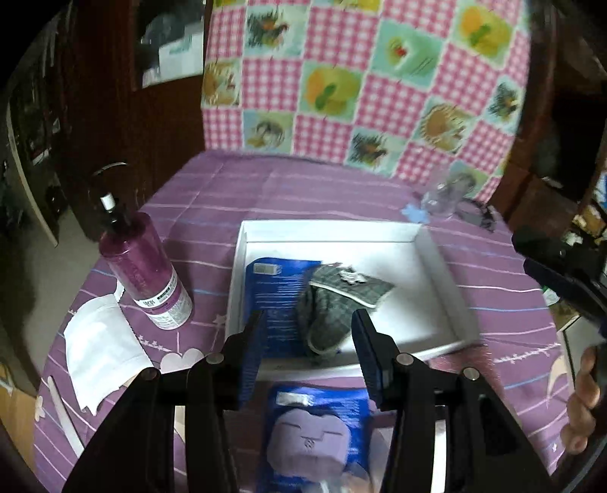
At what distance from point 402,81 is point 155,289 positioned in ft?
1.611

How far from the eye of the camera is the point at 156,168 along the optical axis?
0.579m

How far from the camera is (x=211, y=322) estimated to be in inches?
9.39

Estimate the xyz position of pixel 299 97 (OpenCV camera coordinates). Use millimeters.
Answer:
(-20, -320, 396)

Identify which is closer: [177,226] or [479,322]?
[479,322]

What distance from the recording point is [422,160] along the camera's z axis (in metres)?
0.459

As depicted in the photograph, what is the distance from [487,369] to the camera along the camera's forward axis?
0.675 ft

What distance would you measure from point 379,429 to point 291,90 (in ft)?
1.779

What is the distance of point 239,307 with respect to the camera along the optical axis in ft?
0.779

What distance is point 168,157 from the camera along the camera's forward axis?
21.63 inches

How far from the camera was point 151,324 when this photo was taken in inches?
8.77

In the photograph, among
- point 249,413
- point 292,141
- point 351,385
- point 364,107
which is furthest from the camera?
point 292,141

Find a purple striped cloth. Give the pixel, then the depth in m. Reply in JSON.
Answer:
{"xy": [303, 189], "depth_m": 0.439}

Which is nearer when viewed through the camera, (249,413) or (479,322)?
(249,413)

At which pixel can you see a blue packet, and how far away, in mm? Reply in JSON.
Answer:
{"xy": [277, 288], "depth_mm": 268}

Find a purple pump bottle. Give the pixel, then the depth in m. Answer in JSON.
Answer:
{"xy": [144, 265], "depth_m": 0.154}

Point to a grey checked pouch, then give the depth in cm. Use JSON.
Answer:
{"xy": [334, 303], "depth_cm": 20.9}

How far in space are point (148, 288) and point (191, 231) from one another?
0.188 metres

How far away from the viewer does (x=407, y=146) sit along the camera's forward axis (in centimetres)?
43.9

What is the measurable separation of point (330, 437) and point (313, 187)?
0.411 metres

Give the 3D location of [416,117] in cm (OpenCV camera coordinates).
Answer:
(21.6, -27.5, 37.1)
